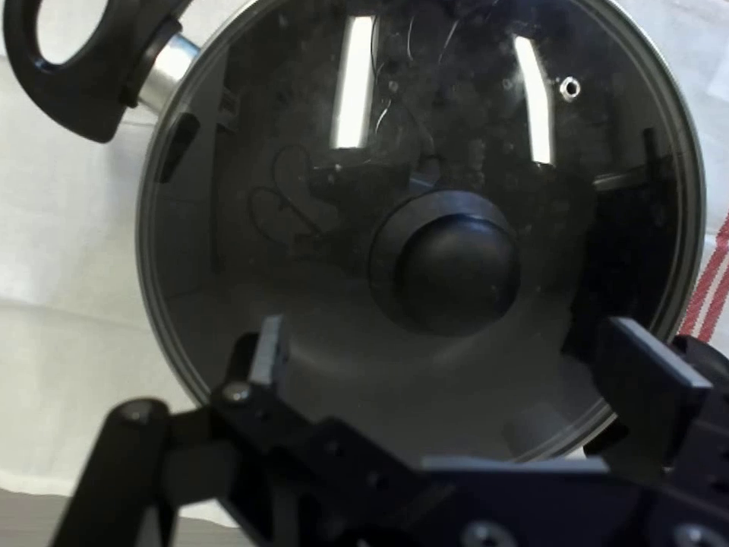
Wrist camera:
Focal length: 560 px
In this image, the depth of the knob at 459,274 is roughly 7.9 inches.
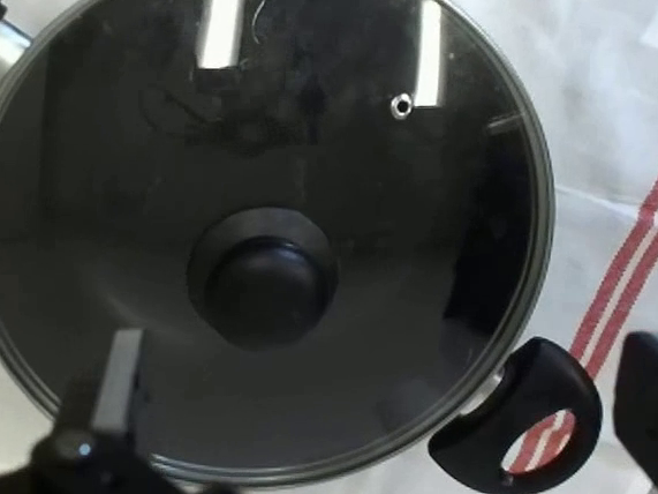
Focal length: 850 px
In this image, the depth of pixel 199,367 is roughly 14.6 inches.
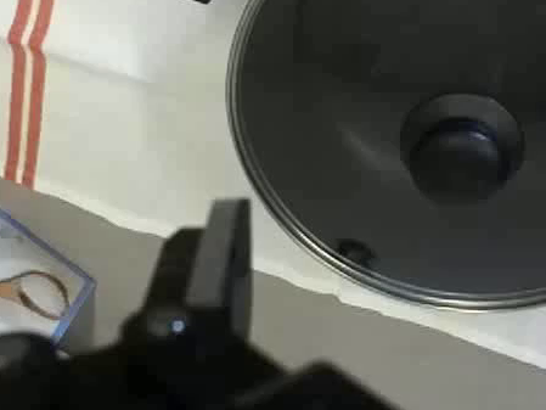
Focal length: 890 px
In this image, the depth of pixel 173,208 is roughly 26.9 inches.
